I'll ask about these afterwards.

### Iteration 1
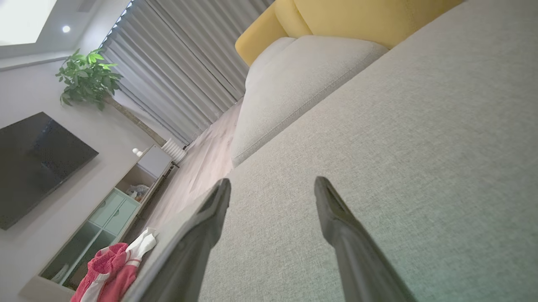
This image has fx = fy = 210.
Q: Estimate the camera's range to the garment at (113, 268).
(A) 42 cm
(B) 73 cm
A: (A)
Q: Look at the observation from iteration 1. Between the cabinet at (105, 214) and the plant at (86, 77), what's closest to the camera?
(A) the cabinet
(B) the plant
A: (A)
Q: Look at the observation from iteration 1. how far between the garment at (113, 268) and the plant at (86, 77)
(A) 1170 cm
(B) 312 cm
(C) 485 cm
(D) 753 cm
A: (B)

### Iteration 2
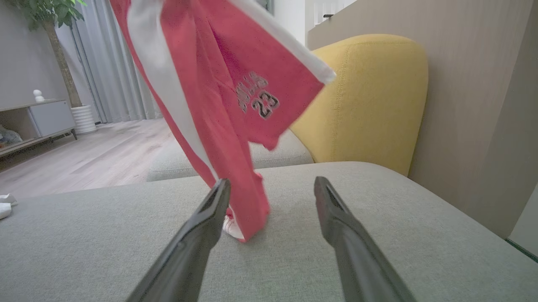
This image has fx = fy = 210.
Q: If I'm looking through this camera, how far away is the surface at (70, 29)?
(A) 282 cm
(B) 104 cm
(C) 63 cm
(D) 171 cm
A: (A)

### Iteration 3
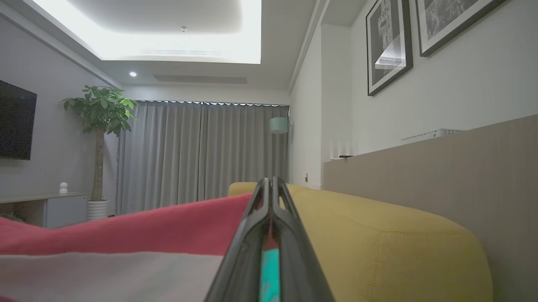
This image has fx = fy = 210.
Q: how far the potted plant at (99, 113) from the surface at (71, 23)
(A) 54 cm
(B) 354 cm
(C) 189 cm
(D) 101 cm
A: (D)

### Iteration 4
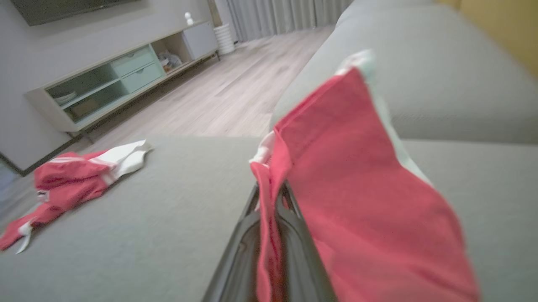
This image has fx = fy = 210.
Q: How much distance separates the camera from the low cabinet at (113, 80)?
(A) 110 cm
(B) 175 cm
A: (B)
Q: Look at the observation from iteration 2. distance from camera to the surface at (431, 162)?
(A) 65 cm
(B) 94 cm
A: (A)
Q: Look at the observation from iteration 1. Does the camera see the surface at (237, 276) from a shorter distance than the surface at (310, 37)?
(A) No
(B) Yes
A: (B)
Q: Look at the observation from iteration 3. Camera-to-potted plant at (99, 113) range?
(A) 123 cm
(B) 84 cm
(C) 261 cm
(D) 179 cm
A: (C)
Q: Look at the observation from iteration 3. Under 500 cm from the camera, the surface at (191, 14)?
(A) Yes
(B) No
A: (A)
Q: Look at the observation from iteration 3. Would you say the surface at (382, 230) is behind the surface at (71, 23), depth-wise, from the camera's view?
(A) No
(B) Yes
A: (A)
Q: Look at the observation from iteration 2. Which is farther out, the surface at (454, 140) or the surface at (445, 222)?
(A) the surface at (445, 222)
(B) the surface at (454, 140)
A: (B)
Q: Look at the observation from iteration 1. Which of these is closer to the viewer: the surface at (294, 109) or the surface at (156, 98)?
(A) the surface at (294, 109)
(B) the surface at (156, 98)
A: (A)
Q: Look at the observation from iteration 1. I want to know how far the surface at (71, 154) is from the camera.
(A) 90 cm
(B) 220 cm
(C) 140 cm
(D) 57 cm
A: (B)
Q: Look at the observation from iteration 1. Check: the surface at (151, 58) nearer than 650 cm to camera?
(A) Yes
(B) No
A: (A)
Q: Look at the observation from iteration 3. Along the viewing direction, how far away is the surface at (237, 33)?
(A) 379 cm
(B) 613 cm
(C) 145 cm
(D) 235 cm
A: (D)
